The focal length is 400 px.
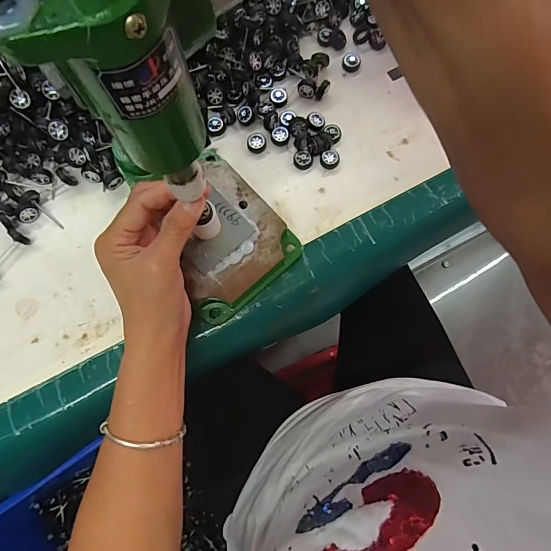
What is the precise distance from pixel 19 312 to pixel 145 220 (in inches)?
7.56

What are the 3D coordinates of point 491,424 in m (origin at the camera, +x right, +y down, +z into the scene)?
(0.140, 0.097, 0.258)

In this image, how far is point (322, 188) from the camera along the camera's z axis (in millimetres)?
409

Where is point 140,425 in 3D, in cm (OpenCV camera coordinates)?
(-9.8, 11.0, 29.0)

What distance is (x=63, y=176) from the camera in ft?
1.292

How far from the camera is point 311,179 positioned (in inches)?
16.21

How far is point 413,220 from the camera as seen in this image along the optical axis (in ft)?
1.312

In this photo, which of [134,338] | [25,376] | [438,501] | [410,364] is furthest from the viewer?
[410,364]

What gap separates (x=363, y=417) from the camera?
1.294ft

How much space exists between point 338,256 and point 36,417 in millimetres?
314

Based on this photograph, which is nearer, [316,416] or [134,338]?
[134,338]

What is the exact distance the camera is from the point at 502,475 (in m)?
0.214

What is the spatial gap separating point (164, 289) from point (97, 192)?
19.2 centimetres

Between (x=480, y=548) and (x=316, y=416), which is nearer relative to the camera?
(x=480, y=548)

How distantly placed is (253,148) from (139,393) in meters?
0.262

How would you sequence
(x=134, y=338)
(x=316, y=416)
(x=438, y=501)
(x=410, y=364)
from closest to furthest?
(x=438, y=501) < (x=134, y=338) < (x=316, y=416) < (x=410, y=364)

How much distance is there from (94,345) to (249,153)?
24.5cm

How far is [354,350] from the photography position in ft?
2.062

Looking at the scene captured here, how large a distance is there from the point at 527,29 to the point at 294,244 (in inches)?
10.48

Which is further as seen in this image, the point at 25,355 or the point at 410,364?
the point at 410,364

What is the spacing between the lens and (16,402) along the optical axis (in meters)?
0.359

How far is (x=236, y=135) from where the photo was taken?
424 millimetres

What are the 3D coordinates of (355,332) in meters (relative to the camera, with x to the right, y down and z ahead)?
(0.129, 0.092, 0.642)
